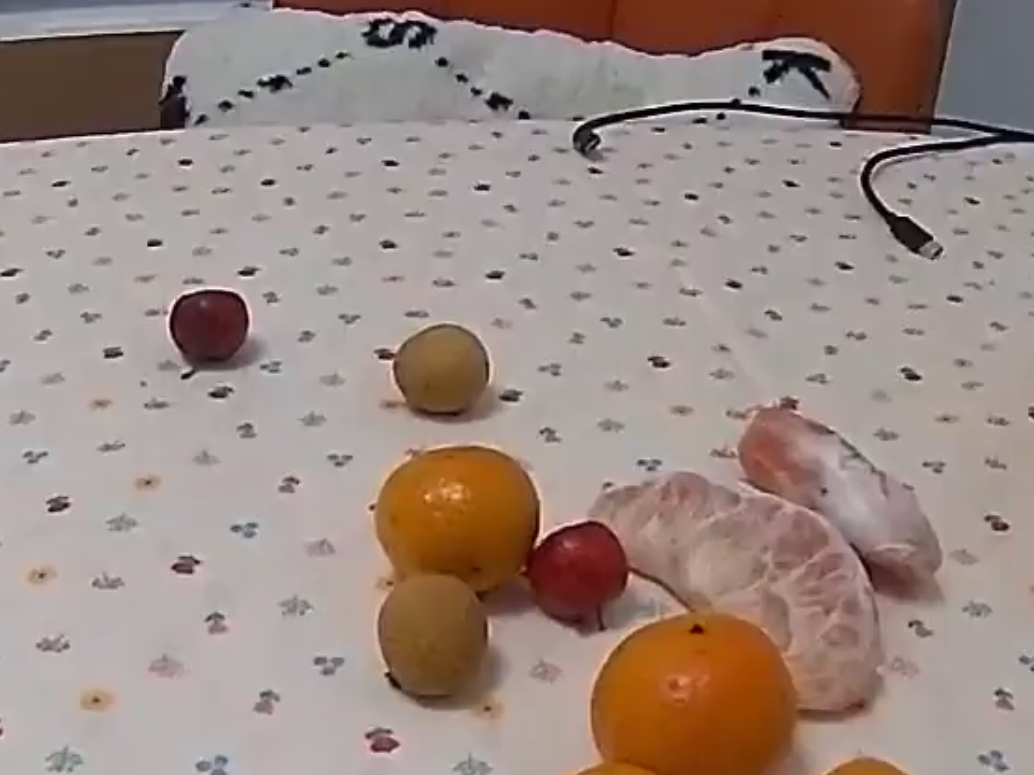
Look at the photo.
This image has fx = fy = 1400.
The width across the small orange at column 695, row 695 works out to 4.1 cm.
Along the camera's viewing axis, the small orange at column 695, row 695 is 27.7 cm out.
Seen from the camera, the small brown-green round fruit at column 435, row 628 lies at a depth of 30.4 cm.
